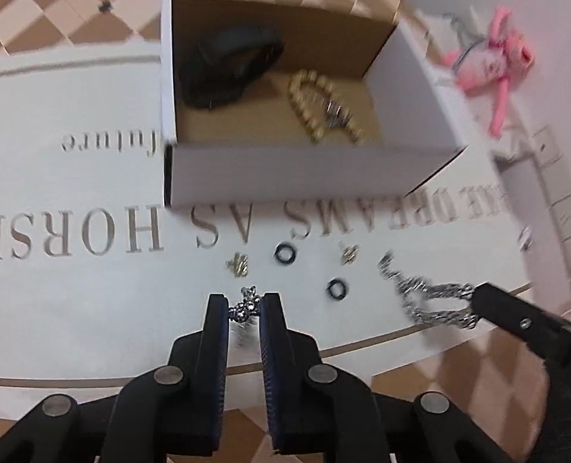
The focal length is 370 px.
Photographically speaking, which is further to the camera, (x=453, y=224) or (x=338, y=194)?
(x=453, y=224)

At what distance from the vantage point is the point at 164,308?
19.1 cm

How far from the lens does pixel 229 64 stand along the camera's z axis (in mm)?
213

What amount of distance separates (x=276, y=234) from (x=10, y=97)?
0.719 ft

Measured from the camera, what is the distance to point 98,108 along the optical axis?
0.710 ft

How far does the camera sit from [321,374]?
0.080 m

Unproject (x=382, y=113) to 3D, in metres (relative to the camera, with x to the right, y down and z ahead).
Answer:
(0.081, -0.095, 0.282)

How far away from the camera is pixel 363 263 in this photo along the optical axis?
0.240 meters

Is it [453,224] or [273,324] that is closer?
[273,324]

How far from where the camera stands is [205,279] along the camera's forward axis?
204mm

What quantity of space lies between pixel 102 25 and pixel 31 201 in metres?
0.167

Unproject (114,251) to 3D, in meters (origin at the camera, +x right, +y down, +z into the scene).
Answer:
(-0.097, 0.012, 0.192)

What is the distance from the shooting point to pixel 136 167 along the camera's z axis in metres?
0.212

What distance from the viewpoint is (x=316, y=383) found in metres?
0.078

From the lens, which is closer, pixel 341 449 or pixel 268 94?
pixel 341 449

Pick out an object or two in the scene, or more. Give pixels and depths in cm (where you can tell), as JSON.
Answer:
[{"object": "gold bead bracelet", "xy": [319, 103]}, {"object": "thin silver chain", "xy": [246, 308]}, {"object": "open white cardboard box", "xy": [298, 169], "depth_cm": 19.2}]

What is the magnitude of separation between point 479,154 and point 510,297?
0.205m

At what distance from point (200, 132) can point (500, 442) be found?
13.48 inches
